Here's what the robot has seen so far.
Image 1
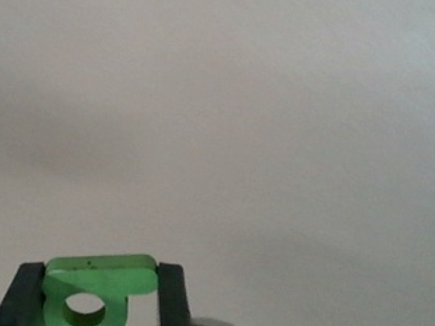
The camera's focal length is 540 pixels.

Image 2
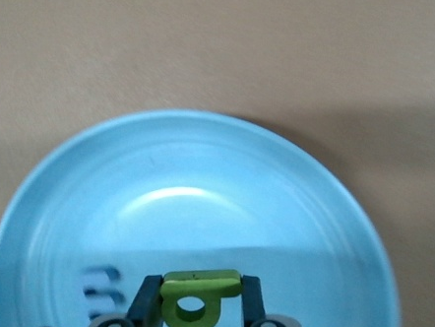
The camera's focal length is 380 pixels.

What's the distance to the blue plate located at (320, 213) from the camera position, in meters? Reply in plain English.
Roughly 0.178 m from the viewpoint.
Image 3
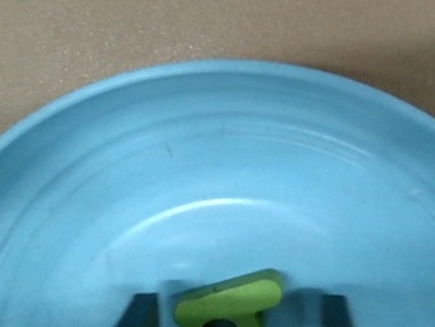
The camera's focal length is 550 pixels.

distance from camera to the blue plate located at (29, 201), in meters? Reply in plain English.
Maybe 0.168 m.
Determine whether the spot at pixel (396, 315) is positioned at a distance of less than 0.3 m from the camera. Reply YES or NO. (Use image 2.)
YES.
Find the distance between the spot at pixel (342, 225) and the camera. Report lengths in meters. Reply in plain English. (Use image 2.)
I'd say 0.172 m.
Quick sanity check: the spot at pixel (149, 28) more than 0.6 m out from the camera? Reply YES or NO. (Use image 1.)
NO.
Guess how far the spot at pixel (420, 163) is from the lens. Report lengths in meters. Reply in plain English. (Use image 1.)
About 0.262 m.
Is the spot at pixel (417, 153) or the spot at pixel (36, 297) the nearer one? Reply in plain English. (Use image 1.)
The spot at pixel (36, 297).
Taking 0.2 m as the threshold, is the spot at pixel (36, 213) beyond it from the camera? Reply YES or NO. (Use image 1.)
YES.
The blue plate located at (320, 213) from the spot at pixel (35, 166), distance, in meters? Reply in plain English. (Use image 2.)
Roughly 0.156 m.
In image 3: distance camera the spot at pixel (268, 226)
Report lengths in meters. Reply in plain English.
Approximately 0.165 m.
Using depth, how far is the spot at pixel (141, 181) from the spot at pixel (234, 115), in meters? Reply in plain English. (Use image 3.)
~0.036 m
